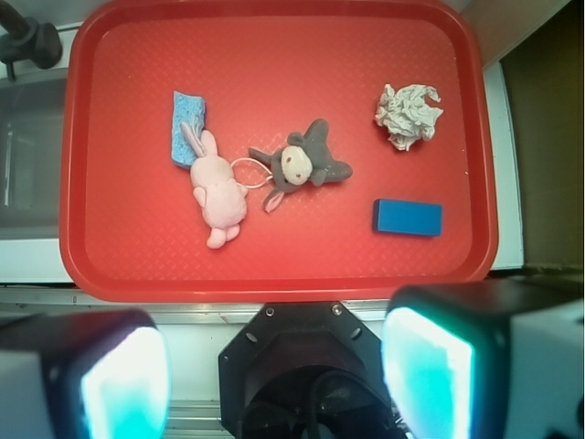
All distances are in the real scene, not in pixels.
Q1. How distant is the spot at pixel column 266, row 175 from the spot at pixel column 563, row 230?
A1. Around 11.3 inches.

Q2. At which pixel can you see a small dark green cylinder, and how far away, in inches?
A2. Not found.

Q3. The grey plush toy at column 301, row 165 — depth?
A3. Around 10.0 inches.

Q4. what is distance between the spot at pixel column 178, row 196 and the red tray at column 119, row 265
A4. Around 3.4 inches.

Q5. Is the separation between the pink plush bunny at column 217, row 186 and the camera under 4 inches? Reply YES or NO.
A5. NO.

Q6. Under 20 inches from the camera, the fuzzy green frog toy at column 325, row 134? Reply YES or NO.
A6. Not in frame.

